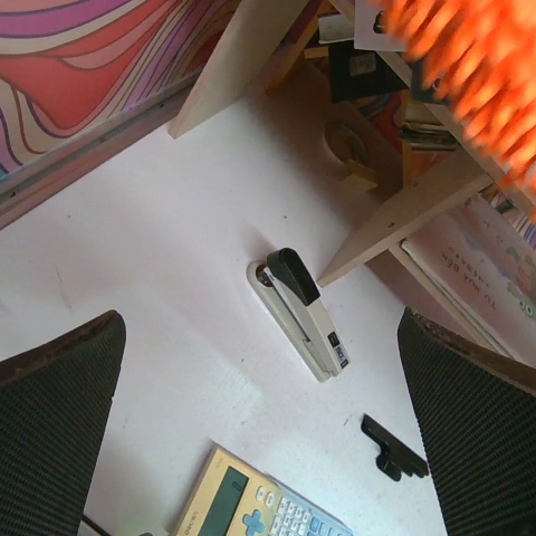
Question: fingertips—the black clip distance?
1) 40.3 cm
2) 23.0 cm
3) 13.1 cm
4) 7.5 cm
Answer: 1

